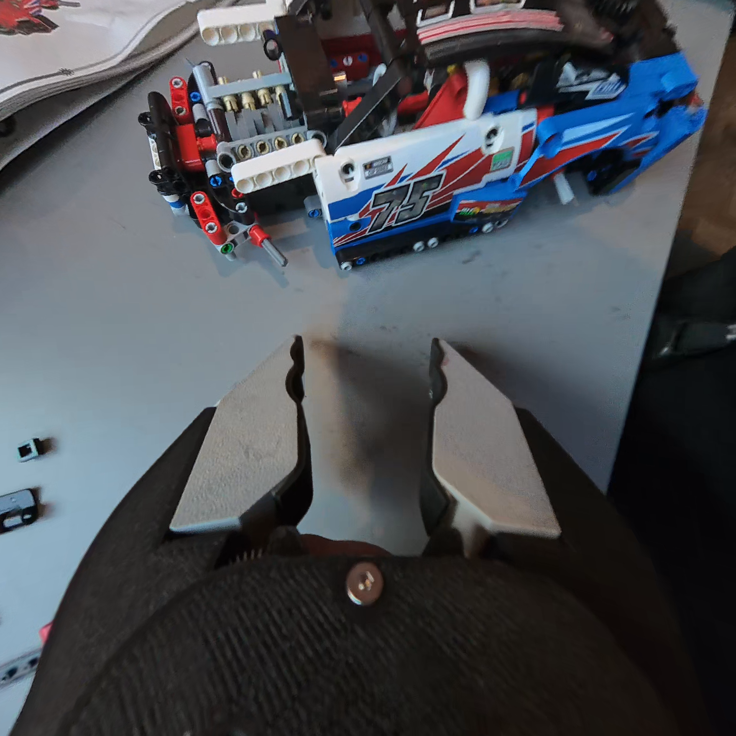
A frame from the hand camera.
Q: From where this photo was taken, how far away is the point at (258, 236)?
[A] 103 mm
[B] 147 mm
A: B
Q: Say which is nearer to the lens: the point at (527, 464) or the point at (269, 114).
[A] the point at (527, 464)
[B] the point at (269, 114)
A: A
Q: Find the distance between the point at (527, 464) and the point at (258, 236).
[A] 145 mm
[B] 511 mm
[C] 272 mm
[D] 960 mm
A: A
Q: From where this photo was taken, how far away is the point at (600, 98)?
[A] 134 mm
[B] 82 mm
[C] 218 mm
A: A
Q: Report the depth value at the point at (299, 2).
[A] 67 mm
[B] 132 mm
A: B
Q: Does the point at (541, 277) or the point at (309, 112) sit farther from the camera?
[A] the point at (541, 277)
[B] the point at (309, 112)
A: A
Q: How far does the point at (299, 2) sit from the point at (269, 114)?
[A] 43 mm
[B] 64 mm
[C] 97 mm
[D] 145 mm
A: A
